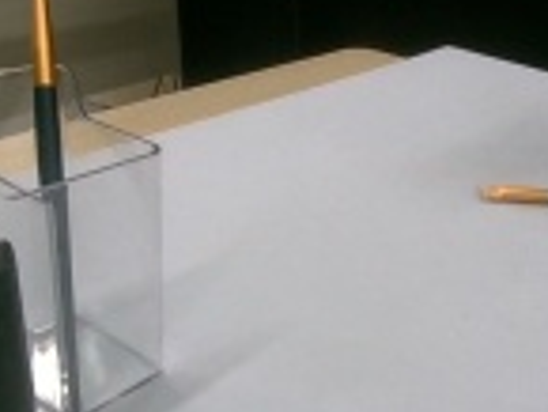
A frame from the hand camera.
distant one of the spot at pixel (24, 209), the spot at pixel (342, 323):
the spot at pixel (342, 323)
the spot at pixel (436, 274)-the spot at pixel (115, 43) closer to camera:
the spot at pixel (436, 274)
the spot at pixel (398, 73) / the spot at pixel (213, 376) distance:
41.5 cm
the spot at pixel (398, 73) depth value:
65.8 cm
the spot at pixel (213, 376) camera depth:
29.9 cm
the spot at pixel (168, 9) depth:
206.9 cm
